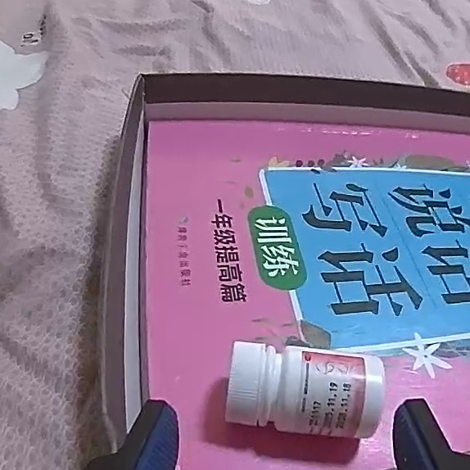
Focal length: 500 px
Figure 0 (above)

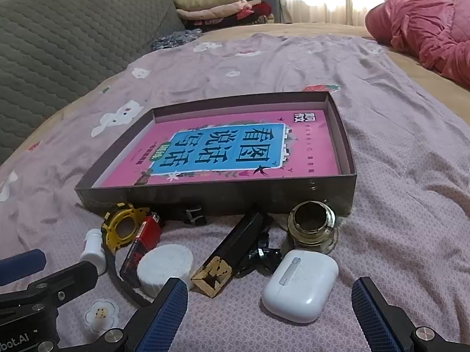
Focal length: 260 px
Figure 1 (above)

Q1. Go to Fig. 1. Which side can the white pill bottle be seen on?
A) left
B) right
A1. A

